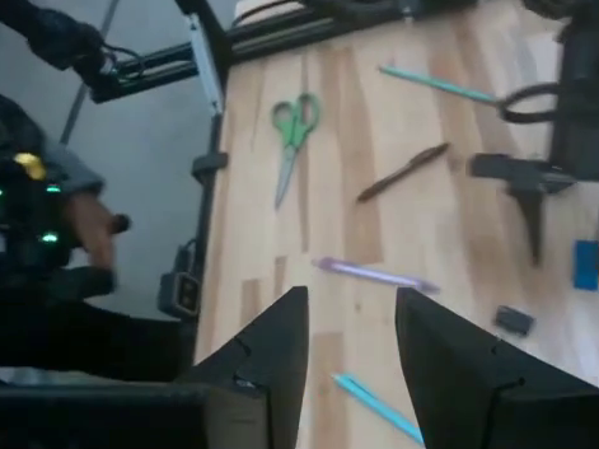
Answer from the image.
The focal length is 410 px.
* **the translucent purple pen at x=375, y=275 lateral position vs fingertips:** 59 mm to the right
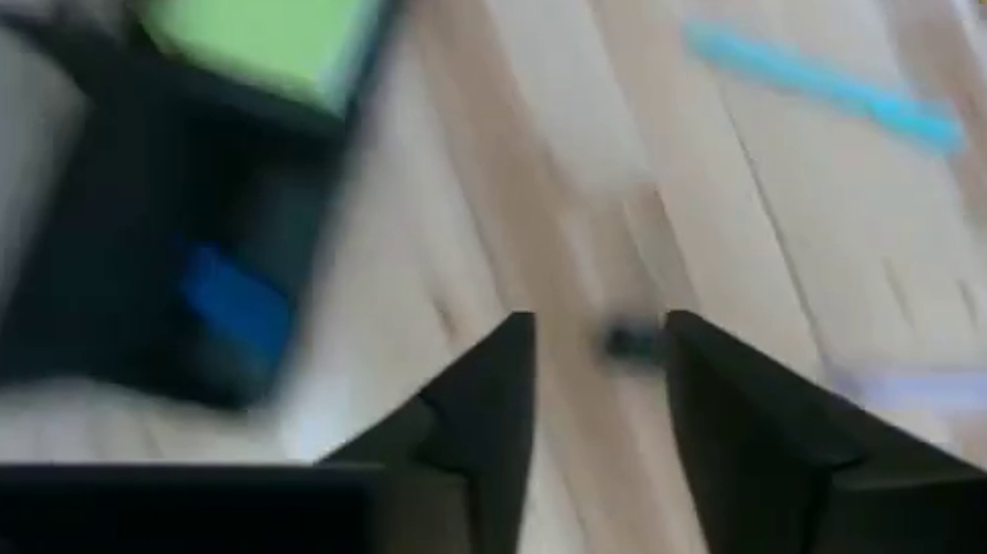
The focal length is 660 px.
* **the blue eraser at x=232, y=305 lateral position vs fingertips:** 124 mm to the left
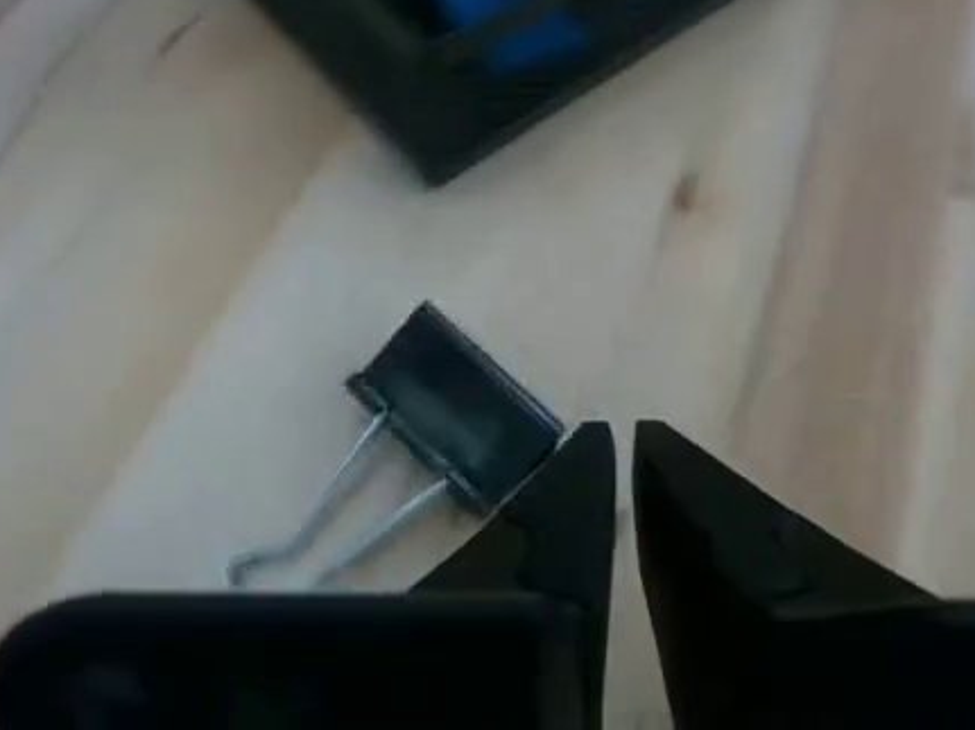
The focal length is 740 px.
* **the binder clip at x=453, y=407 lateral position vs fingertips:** 29 mm to the left
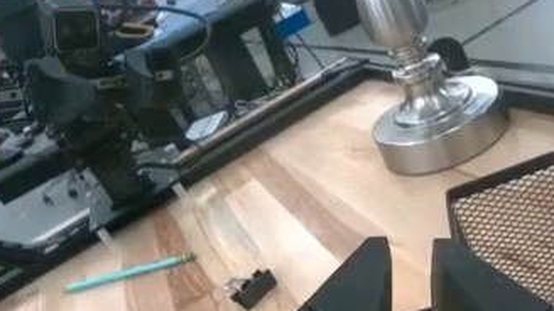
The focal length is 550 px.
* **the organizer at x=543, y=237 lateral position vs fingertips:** 75 mm to the right
